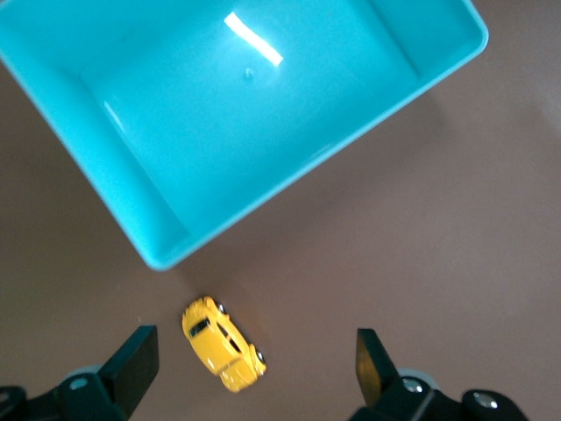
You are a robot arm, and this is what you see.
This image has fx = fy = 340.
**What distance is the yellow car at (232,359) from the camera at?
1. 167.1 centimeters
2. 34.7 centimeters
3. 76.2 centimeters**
2

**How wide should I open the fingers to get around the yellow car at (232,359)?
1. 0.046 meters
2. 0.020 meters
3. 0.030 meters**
1

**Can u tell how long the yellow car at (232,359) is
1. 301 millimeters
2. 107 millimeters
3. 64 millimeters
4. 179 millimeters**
2

